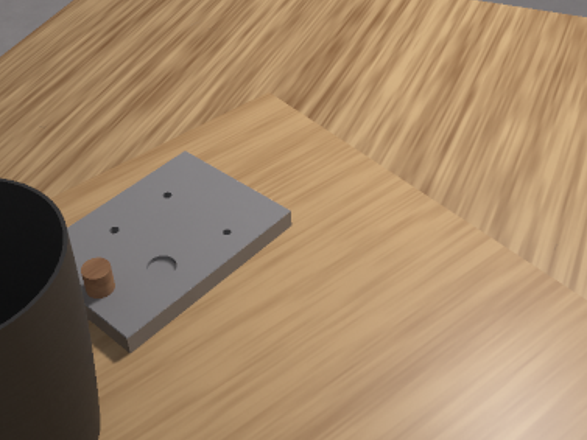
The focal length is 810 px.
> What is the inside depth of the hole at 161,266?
Approximately 0.3 cm.
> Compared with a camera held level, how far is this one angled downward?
Approximately 43 degrees.
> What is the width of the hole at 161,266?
Approximately 1.7 cm.
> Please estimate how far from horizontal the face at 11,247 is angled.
Approximately 87 degrees.
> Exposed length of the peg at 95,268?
Approximately 1.5 cm.
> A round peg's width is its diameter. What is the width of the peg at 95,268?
Approximately 1.6 cm.
